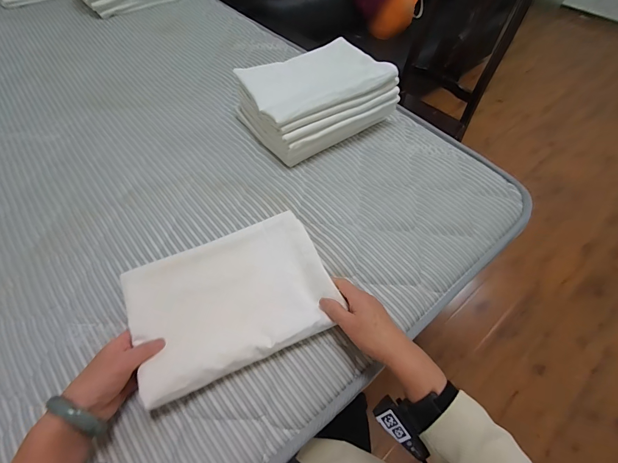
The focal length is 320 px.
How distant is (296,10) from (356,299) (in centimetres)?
197.9

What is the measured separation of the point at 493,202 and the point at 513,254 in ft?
3.823

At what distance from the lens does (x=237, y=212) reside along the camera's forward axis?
0.569m

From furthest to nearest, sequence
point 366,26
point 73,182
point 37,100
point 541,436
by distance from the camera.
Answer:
point 366,26
point 541,436
point 37,100
point 73,182

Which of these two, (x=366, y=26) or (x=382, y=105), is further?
(x=366, y=26)

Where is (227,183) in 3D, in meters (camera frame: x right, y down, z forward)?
(-0.157, -0.094, 0.612)

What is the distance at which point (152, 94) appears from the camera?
82.2 centimetres

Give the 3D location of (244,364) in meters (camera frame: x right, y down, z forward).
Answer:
(-0.083, 0.172, 0.408)

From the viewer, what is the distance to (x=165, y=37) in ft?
3.477

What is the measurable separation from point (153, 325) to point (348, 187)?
407 millimetres

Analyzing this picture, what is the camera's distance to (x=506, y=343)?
4.253ft

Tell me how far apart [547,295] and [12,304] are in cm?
177.8

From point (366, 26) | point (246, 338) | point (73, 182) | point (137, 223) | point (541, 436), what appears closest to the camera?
point (246, 338)

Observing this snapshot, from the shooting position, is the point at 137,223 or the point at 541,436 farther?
the point at 541,436

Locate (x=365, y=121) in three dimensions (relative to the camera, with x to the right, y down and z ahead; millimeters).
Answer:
(123, -241, 695)

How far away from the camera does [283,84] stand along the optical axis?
0.648 metres

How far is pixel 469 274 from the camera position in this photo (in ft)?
1.766

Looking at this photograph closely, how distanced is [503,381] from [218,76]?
1.455 metres

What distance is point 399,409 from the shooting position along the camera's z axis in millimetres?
372

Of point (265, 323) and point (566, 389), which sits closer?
point (265, 323)

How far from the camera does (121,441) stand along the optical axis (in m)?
0.382

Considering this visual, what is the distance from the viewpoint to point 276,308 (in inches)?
17.79

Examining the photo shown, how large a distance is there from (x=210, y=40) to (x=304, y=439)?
1.135m
